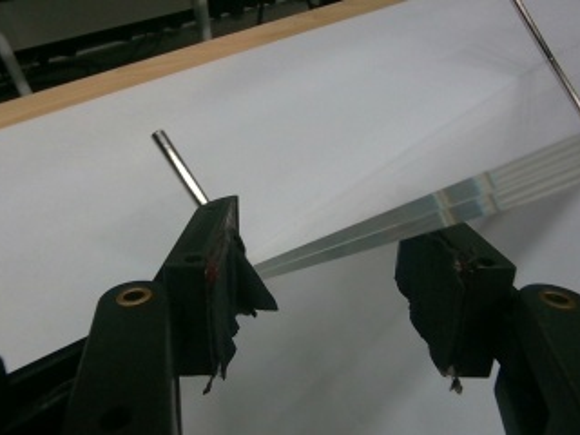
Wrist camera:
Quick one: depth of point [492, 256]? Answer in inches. 3.0
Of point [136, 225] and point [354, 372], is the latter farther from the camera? No.
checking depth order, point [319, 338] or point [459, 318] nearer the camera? point [459, 318]
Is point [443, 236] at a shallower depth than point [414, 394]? Yes.
